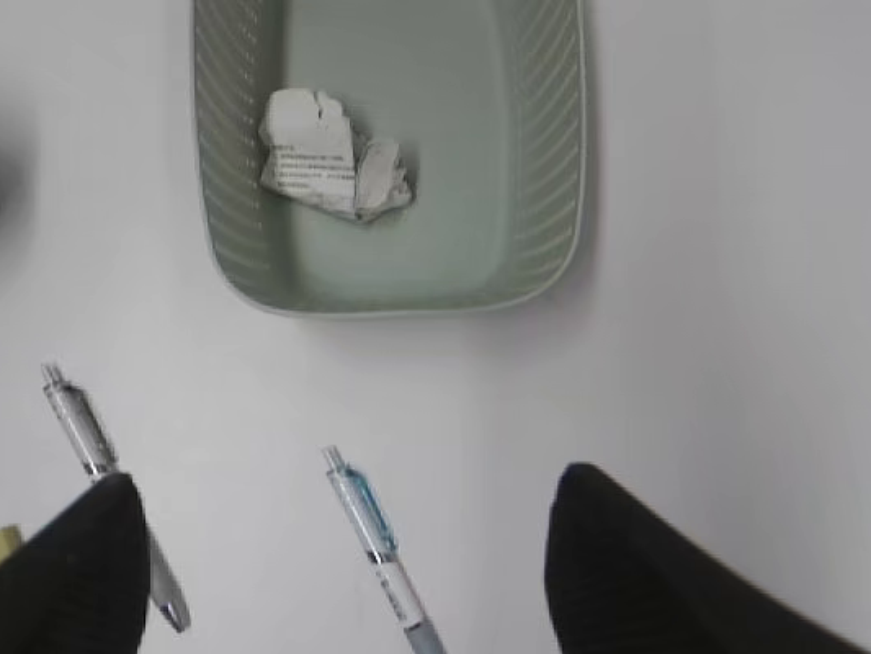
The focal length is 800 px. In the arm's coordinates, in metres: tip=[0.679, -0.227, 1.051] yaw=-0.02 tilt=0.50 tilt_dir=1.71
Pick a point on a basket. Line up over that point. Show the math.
Basket: pixel (473, 82)
Going straight down, the gripper lands at: (388, 449)
Gap right in the picture ≈ 0.044 m
Gap up in the picture ≈ 0.180 m
Picture right, in the arm's axes = (cos(yaw), sin(yaw)) = (cos(-0.02), sin(-0.02)) = (1.000, -0.020)
Picture up, in the arm's axes = (-sin(yaw), cos(yaw)) = (0.020, 1.000)
Move = gap right × picture right + gap up × picture up = 0.044 × (1.000, -0.020) + 0.180 × (0.020, 1.000) = (0.048, 0.179) m
Target = tip + move = (0.679, -0.227) + (0.048, 0.179) = (0.727, -0.048) m
Length of the move = √(0.048² + 0.179²) = 0.185 m
Lined up before the move (within 0.02 m)? 0.185 ≥ 0.02, so no
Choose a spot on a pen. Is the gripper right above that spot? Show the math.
Pen: pixel (352, 489)
Going straight down, the gripper lands at: (388, 449)
Gap right in the picture ≈ -0.018 m
Gap up in the picture ≈ -0.019 m
Picture right, in the arm's axes = (cos(yaw), sin(yaw)) = (cos(-0.02), sin(-0.02)) = (1.000, -0.020)
Picture up, in the arm's axes = (-sin(yaw), cos(yaw)) = (0.020, 1.000)
Move = gap right × picture right + gap up × picture up = -0.018 × (1.000, -0.020) + (-0.019) × (0.020, 1.000) = (-0.018, -0.019) m
Target = tip + move = (0.679, -0.227) + (-0.018, -0.019) = (0.661, -0.246) m
Length of the move = √((-0.018)² + (-0.019)²) = 0.026 m
Lined up (within 0.02 m)? 0.026 ≥ 0.02, so no
